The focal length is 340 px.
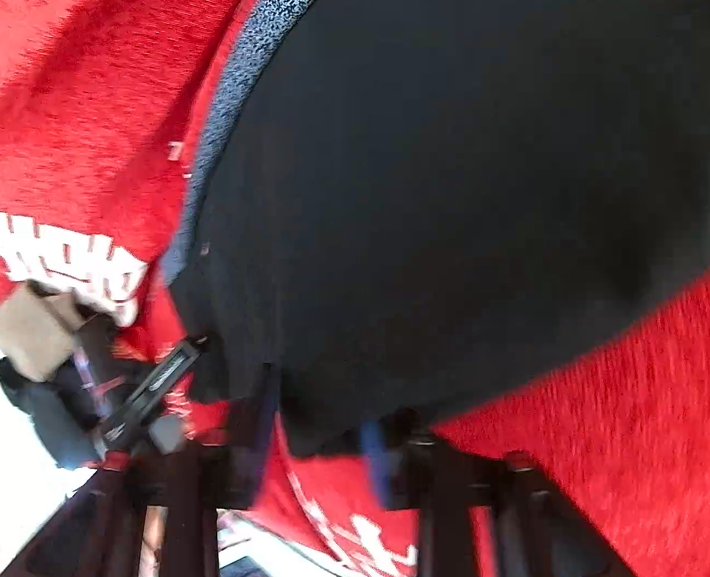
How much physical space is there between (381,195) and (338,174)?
0.022 metres

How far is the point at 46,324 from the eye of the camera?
1.543 ft

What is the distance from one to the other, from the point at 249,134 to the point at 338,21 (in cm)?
8.5

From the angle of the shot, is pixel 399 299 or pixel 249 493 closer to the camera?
pixel 249 493

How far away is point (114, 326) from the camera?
0.615 metres

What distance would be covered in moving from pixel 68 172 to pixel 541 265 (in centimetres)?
43.0

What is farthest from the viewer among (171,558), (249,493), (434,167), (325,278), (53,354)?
(53,354)

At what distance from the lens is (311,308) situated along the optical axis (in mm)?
144

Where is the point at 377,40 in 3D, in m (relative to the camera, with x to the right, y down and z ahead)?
(0.011, -0.093, 0.101)

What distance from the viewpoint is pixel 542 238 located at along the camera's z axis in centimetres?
8.1

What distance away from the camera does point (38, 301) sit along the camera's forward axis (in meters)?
0.460

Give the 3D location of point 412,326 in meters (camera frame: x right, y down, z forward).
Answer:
(0.020, 0.013, 0.113)

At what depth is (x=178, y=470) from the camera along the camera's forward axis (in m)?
0.063

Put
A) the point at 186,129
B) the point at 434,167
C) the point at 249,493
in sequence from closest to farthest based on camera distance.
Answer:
1. the point at 249,493
2. the point at 434,167
3. the point at 186,129

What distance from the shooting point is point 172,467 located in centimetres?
6.4

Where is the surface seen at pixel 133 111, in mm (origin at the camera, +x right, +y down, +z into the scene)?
(-196, -164, 224)

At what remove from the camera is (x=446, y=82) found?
8.8 cm

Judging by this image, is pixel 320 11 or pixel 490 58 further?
pixel 320 11

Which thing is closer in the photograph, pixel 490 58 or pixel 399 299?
pixel 490 58

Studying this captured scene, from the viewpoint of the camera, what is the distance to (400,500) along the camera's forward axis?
0.071 m

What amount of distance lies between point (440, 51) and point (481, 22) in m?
0.018

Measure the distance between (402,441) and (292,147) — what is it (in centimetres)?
12.6

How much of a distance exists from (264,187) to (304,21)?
90 mm
